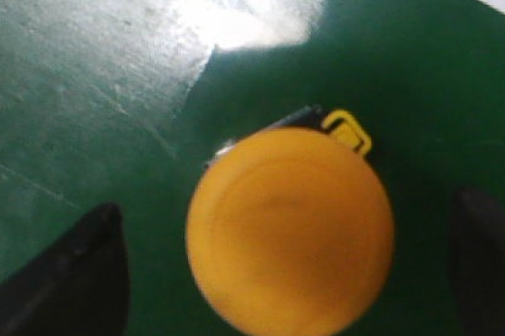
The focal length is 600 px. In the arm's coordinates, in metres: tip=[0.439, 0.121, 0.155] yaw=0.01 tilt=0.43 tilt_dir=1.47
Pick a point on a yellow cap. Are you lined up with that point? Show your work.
Yellow cap: at (291, 222)
Spot straight below the gripper: (296, 244)
Error right in the image ~ -0.001 m
Error up in the image ~ 0.005 m
Image right, in the arm's axes = (cos(yaw), sin(yaw)) = (cos(0.01), sin(0.01)) = (1.000, 0.010)
Image up, in the arm's axes = (-sin(yaw), cos(yaw)) = (-0.010, 1.000)
Move = error right * image right + error up * image up = -0.001 * (1.000, 0.010) + 0.005 * (-0.010, 1.000) = (-0.001, 0.005) m
Goal = tip + move = (0.439, 0.121) + (-0.001, 0.005) = (0.438, 0.126) m
Distance to move = sqrt((-0.001)**2 + 0.005**2) = 0.005 m
Lined up (within 0.02 m)? 0.005 < 0.02, so yes
